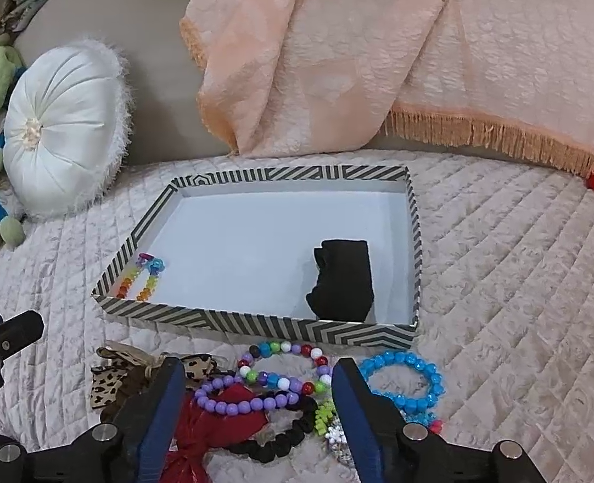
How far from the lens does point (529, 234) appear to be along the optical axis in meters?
0.325

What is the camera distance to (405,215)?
0.376 metres

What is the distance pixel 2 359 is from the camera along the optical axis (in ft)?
0.382

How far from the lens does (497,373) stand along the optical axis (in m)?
0.223

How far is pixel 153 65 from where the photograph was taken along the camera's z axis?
54.5 cm

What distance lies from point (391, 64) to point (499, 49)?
0.163 m

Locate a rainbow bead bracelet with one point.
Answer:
(143, 275)

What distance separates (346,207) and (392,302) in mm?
149

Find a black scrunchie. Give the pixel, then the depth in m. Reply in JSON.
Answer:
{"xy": [285, 439], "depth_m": 0.204}

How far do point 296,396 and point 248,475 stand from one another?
0.068m

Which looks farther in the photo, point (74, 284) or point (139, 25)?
point (139, 25)

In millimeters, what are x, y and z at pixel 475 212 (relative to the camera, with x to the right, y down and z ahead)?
(213, -39, 364)

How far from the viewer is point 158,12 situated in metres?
0.485

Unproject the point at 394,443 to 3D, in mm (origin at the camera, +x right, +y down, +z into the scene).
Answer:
(26, 49, 71)

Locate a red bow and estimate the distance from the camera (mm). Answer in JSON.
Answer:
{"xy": [207, 439], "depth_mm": 202}

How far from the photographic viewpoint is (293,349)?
0.888ft

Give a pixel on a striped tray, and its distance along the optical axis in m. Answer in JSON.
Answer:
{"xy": [250, 323], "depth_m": 0.273}

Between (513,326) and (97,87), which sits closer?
(513,326)

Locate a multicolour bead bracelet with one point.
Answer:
[283, 368]

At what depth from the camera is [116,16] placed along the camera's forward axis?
495mm

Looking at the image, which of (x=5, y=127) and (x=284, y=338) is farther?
(x=5, y=127)

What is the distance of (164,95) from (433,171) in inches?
19.53

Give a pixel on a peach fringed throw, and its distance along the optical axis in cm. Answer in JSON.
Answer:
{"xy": [415, 54], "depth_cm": 38.4}
